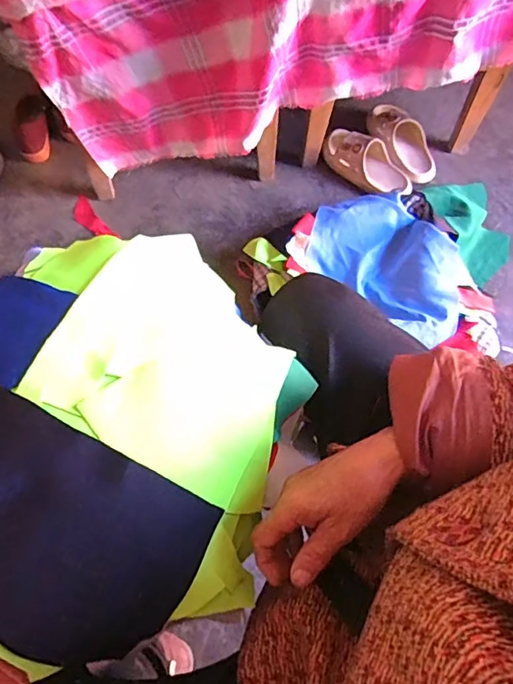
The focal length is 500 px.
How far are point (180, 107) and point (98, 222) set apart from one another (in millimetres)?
310

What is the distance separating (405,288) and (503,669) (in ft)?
2.627

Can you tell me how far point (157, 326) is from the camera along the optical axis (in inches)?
15.61

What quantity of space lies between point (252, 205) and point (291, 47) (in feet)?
1.187

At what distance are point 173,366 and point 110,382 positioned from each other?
49mm

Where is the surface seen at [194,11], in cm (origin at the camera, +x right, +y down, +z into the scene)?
(-9.0, -48.2, 73.0)

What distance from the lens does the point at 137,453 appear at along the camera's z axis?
362mm

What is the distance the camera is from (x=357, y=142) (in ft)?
3.435

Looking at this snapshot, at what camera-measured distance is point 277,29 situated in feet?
2.267

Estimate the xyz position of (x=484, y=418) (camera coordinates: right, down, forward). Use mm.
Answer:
(163, 55, 358)

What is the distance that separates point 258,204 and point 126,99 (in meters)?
0.338

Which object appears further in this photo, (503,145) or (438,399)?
(503,145)

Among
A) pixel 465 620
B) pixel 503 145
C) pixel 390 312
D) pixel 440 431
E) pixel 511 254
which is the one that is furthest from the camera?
pixel 503 145

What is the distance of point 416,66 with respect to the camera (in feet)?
2.482

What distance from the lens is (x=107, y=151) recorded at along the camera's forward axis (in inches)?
36.46

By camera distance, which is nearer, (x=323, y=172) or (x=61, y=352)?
(x=61, y=352)

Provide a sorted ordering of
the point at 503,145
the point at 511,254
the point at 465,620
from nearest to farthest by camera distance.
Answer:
1. the point at 465,620
2. the point at 511,254
3. the point at 503,145

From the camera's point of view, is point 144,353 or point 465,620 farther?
point 144,353

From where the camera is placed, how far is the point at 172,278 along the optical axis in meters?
0.441

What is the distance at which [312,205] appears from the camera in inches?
42.75

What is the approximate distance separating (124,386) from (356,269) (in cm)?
67.1

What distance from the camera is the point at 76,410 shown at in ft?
1.196

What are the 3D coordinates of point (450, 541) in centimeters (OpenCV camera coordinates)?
(10.7, 11.1, 27.7)
